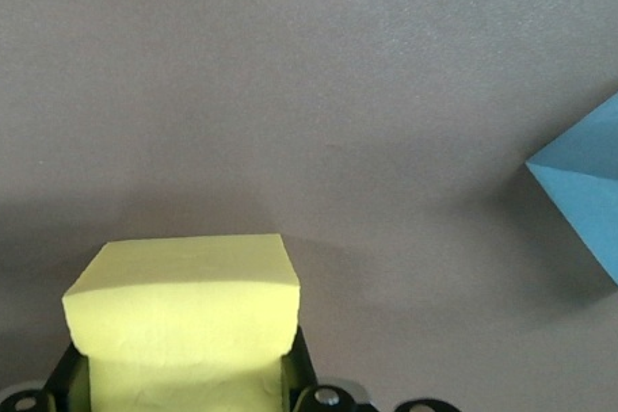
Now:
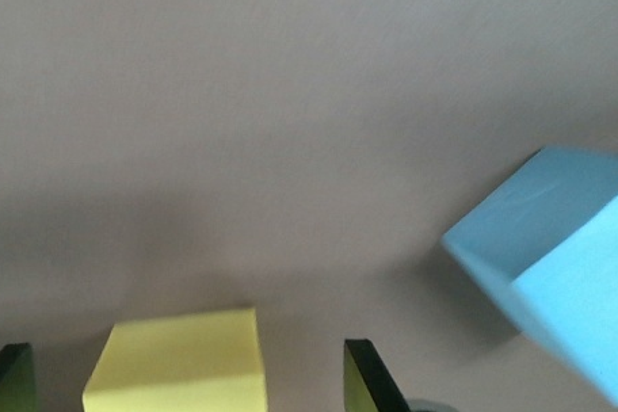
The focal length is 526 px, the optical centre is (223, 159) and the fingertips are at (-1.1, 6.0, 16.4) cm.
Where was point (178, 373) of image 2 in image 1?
[185, 276]
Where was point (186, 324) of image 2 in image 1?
[196, 242]
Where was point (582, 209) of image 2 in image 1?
out of view
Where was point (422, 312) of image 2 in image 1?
[494, 255]
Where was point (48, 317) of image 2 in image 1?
[27, 227]
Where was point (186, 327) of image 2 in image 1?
[196, 244]
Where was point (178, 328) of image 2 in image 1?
[186, 245]
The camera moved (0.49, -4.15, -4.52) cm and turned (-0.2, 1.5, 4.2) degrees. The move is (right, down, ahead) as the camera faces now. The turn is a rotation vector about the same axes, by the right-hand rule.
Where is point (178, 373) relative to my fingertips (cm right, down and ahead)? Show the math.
Same point in image 1: (185, 276)
Lens distortion: small
Without the rotation = (185, 276) rotated by (0.2, -1.5, -4.2) degrees = (180, 277)
Parallax in y = 277 - 373 = -96 px
Pixels from centre = 277 - 159 = 118 px
Depth = (focal length * move down - pixels from centre * move ahead) / parallax = (526 * (-4.15) - 118 * (-4.52)) / (-96) = (-2182.9 - (-533.36)) / (-96) = -1649.54 / (-96) = 17.2 cm
Right of the camera = (x - centre x) * depth / focal length = (178 - 223) * 17.2 / 526 = -1.5 cm
Down from the camera = (y - centre y) * depth / focal length = (373 - 159) * 17.2 / 526 = 7.0 cm
From the fingertips = (right, down, depth) - fingertips = (-1.5, 7.0, 17.2) - (-1.1, 6.0, 16.4) = (-0.4, 1.0, 0.8) cm
If I closed now, would that point be between the fingertips? maybe
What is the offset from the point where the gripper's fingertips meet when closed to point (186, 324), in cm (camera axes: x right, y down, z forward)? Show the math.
Same point in image 1: (196, 242)
Lens distortion: small
Without the rotation = (196, 242) rotated by (0.2, -1.5, -4.2) degrees = (188, 243)
Parallax in y = 243 - 324 = -81 px
Pixels from centre = 243 - 159 = 84 px
Depth = (focal length * move down - pixels from centre * move ahead) / parallax = (526 * (-4.15) - 84 * (-4.52)) / (-81) = (-2182.9 - (-379.68)) / (-81) = -1803.22 / (-81) = 22.3 cm
Right of the camera = (x - centre x) * depth / focal length = (186 - 223) * 22.3 / 526 = -1.6 cm
Down from the camera = (y - centre y) * depth / focal length = (324 - 159) * 22.3 / 526 = 7.0 cm
From the fingertips = (right, down, depth) - fingertips = (-1.6, 7.0, 22.3) - (-1.1, 6.0, 16.4) = (-0.5, 1.0, 5.9) cm
If I closed now, would that point be between the fingertips? no
